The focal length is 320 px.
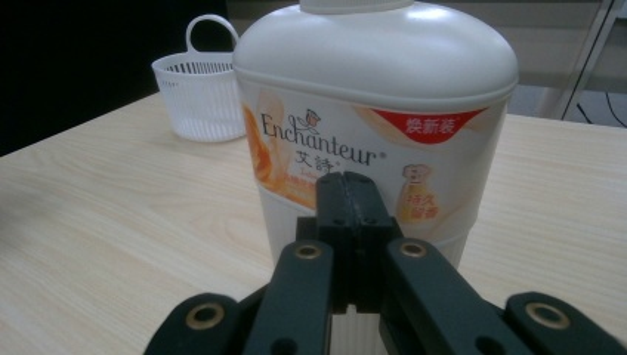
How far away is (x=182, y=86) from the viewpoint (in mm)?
382

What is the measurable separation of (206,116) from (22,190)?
0.216 metres

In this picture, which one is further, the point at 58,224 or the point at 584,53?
the point at 584,53

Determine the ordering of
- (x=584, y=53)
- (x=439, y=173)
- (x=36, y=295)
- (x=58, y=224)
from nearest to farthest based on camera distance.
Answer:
(x=439, y=173)
(x=36, y=295)
(x=58, y=224)
(x=584, y=53)

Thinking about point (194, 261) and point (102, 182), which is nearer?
point (194, 261)

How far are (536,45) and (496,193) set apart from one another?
1366 mm

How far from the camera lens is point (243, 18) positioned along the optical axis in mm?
1753

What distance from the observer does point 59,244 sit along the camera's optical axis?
28.2 cm

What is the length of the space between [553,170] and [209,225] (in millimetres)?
361

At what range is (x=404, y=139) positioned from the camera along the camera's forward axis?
0.085m

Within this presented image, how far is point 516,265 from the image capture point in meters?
0.245

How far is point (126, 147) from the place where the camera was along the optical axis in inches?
17.03

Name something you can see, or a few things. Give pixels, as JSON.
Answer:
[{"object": "orange label", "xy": [370, 111]}]

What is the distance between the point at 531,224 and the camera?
0.920 ft

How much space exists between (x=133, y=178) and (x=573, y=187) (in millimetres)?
469

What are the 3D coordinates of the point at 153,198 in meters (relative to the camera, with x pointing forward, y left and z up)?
(0.330, 0.165, -0.022)

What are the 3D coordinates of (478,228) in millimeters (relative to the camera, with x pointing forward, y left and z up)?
(278, -144, -44)

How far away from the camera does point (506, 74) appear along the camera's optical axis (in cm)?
7.9
